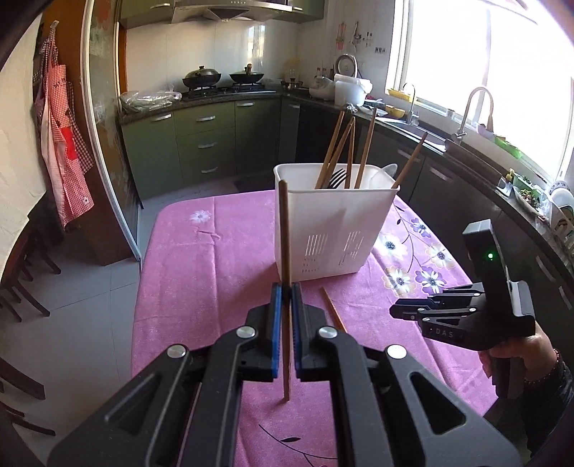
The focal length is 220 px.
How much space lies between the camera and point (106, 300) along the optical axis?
949 millimetres

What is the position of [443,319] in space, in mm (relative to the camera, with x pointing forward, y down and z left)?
(163, 82, -155)

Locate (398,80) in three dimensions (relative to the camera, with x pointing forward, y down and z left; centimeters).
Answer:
(122.8, -120.3, -88.6)

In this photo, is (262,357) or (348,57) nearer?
(262,357)

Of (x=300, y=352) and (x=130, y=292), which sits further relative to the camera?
(x=130, y=292)

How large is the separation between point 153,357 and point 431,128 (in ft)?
5.518

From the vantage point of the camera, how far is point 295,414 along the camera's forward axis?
0.184 metres

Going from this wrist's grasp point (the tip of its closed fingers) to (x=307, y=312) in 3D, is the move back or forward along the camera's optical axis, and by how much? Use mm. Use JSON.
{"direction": "back", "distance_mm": 36}

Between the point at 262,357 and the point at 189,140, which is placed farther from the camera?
the point at 189,140

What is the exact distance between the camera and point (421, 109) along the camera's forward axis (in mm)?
1102

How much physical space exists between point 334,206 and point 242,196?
299mm

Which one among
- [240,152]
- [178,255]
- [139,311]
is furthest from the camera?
[240,152]

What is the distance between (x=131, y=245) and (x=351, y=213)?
52.84 inches

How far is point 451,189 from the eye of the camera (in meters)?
0.698

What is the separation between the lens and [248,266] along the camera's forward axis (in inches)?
13.35

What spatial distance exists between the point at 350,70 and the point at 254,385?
1876 mm

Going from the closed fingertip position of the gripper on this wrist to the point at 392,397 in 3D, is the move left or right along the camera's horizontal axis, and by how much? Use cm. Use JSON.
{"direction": "right", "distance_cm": 3.6}

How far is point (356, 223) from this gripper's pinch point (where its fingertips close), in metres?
0.161

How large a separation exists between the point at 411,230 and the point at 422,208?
0.568 m

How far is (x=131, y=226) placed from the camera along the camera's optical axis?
1.202 m

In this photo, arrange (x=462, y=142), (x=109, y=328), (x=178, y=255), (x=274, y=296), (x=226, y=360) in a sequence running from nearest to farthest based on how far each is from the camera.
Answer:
(x=226, y=360) < (x=274, y=296) < (x=178, y=255) < (x=109, y=328) < (x=462, y=142)

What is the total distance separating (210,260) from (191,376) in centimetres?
29.4

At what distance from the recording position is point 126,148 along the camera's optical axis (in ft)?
3.987

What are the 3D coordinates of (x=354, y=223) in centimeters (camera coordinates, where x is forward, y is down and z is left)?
(25.6, -1.4, -8.3)

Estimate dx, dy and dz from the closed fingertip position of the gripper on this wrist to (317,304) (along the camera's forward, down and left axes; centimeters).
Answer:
(16.5, 6.1, -4.6)

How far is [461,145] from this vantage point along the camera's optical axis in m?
0.918

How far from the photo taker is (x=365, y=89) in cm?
112.5
